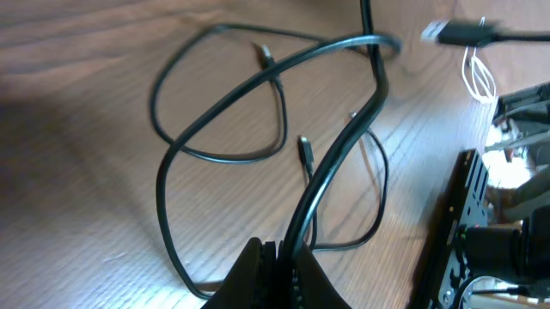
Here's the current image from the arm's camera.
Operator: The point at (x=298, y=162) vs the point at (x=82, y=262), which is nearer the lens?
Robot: Of the two, the point at (x=298, y=162) and the point at (x=82, y=262), the one nearest the camera is the point at (x=82, y=262).
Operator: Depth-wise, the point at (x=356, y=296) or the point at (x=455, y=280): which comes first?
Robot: Out of the point at (x=356, y=296) and the point at (x=455, y=280), closest to the camera is the point at (x=356, y=296).
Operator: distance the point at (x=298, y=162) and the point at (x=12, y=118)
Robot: A string stretched from the point at (x=298, y=162) to the point at (x=12, y=118) would measure 21.0 cm.
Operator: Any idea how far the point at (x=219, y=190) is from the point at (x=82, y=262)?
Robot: Taking depth into account, the point at (x=219, y=190) and the point at (x=82, y=262) are 9.7 cm apart.
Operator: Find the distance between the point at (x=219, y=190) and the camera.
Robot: Measured from the camera, the point at (x=219, y=190) is 22.2 cm away.
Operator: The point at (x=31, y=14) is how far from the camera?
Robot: The point at (x=31, y=14) appears at a camera distance of 17.2 cm.
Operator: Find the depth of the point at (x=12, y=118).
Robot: The camera is separated from the point at (x=12, y=118) by 15.7 cm.
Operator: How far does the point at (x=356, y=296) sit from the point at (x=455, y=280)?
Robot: A straight line from the point at (x=455, y=280) to the point at (x=356, y=296) would be 15.3 cm long.
